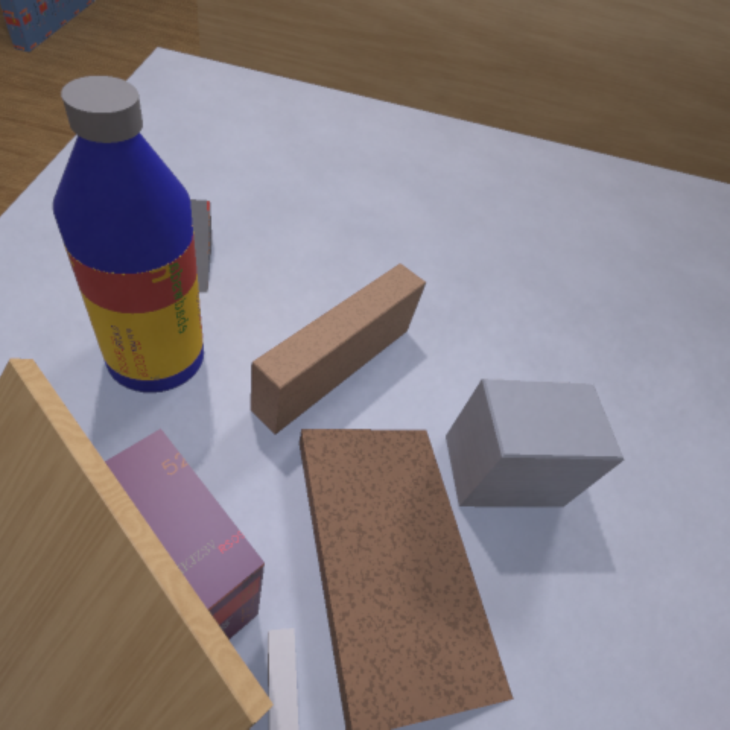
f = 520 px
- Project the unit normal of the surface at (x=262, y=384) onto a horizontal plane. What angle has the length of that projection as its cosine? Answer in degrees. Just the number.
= 1
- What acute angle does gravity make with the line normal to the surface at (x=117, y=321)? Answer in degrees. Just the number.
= 90
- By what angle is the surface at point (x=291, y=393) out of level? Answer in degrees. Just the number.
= 90
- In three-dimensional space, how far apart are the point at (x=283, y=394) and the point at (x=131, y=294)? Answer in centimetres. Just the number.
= 9.8
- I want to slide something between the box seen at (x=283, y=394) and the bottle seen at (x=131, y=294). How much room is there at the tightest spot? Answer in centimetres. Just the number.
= 4.7
